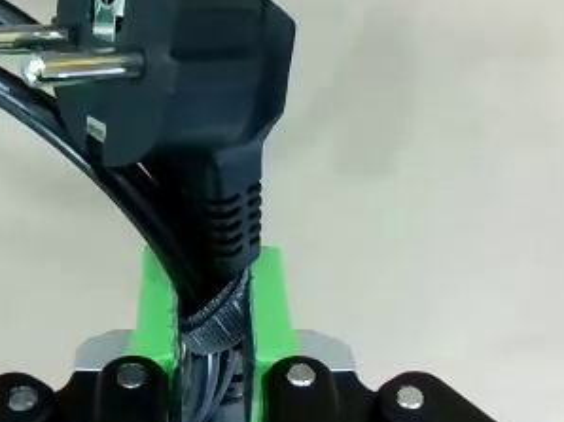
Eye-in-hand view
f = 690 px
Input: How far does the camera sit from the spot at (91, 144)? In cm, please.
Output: That's 11.2cm.
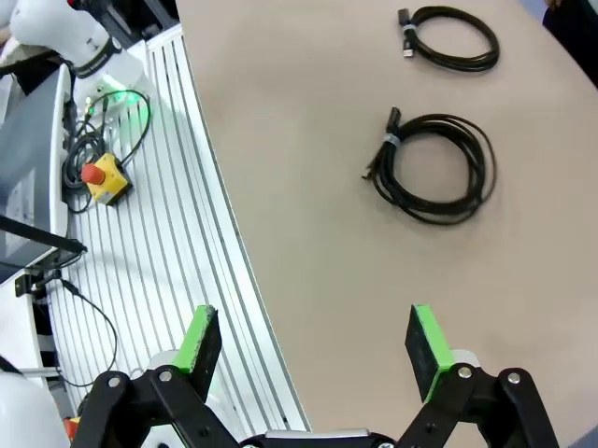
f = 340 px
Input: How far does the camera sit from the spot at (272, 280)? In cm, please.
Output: That's 38.6cm.
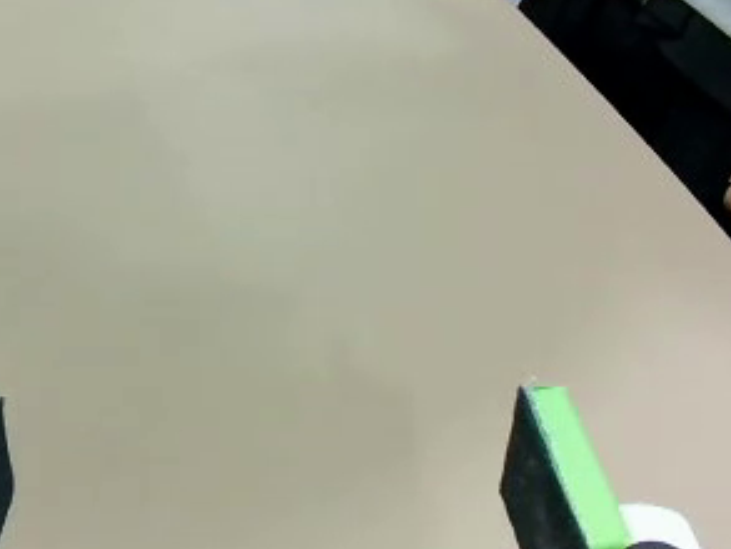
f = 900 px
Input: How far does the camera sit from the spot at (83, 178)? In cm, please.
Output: That's 44.3cm.
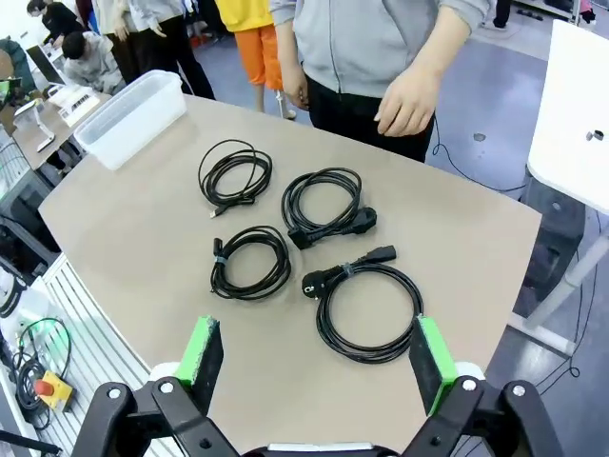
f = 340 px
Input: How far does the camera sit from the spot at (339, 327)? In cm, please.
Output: That's 49.2cm.
